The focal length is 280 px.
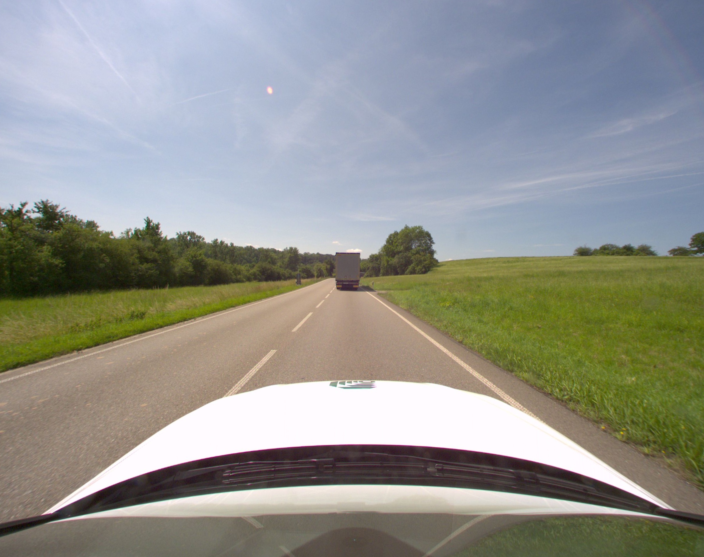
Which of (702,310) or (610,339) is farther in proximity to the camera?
(702,310)

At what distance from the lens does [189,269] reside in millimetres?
51177

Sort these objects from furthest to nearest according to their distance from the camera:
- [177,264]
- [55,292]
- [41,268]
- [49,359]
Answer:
[177,264] > [55,292] > [41,268] > [49,359]

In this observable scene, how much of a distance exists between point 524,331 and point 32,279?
3600 cm

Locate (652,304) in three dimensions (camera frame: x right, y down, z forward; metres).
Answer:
(11.00, 0.94, 10.43)

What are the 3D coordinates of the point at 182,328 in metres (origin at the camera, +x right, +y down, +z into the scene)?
(-5.02, 1.46, 8.26)

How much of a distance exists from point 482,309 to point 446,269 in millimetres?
71649

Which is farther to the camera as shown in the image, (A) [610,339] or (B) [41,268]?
(B) [41,268]

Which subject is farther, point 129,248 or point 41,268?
point 129,248

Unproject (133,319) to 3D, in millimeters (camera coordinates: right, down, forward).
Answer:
(-6819, 1273, 8669)

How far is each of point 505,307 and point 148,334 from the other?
12466mm

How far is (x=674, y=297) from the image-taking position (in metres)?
12.3

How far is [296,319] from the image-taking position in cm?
1012

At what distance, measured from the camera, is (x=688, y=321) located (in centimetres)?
787

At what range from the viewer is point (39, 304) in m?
20.3

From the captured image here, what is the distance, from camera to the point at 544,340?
7.69 metres

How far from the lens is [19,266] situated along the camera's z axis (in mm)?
21941

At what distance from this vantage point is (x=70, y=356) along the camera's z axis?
545 centimetres

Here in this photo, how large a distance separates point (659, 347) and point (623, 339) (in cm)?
82

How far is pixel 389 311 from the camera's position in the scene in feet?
40.2

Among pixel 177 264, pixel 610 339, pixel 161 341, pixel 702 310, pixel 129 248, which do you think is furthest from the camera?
pixel 177 264

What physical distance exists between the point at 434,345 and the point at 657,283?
17.2m

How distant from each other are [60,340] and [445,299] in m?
15.1
